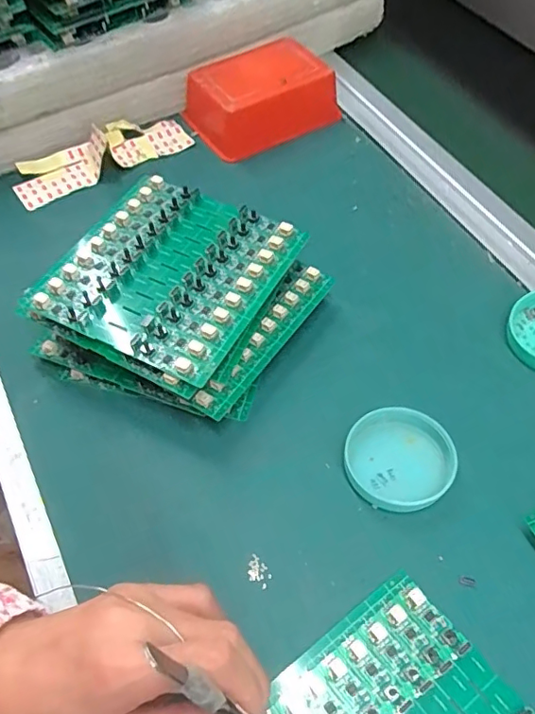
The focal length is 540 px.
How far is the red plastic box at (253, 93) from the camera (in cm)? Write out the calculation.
Edge pixels: (189, 126), (332, 70)
Physical size ≈ 14.0 cm
Size in pixels = sqrt((332 - 189)^2 + (126 - 70)^2) = 154 px
Depth = focal length * physical size / size in pixels = 540 * 14.0 / 154 = 49.1 cm
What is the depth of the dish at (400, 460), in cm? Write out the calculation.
Edge pixels: (343, 460), (458, 460)
Physical size ≈ 7.0 cm
Size in pixels = 458 - 343 = 115 px
Depth = focal length * physical size / size in pixels = 540 * 7.0 / 115 = 32.9 cm
